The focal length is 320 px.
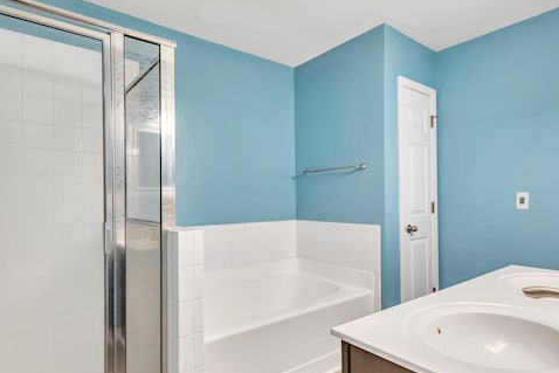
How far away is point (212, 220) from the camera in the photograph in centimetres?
248

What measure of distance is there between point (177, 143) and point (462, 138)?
7.03 ft

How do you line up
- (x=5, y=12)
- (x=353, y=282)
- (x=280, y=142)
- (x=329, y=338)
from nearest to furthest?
1. (x=5, y=12)
2. (x=329, y=338)
3. (x=353, y=282)
4. (x=280, y=142)

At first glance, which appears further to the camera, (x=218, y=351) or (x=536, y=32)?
(x=536, y=32)

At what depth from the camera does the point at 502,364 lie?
963 mm

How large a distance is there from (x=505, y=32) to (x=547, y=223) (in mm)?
1334

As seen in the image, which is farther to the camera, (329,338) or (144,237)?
(329,338)

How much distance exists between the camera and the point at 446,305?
1.08 m

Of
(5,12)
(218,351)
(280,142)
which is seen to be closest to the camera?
(5,12)

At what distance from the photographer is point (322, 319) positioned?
2.00 meters

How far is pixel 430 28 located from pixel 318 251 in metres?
1.87

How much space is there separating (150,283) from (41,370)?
2.92ft

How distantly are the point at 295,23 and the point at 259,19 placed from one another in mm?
260

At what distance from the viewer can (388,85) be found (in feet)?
7.76

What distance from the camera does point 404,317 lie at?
96cm

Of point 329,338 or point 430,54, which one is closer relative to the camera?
point 329,338

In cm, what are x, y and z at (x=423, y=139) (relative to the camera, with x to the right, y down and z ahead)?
(112, -36, 262)

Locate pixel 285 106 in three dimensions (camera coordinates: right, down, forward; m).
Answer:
(0.05, -0.72, 3.01)

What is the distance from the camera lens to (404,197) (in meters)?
2.44

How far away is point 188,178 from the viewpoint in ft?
7.76

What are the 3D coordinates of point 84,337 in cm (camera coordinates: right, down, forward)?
(-100, 77, 156)

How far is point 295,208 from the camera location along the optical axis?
3.04 metres

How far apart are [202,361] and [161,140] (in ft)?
3.27
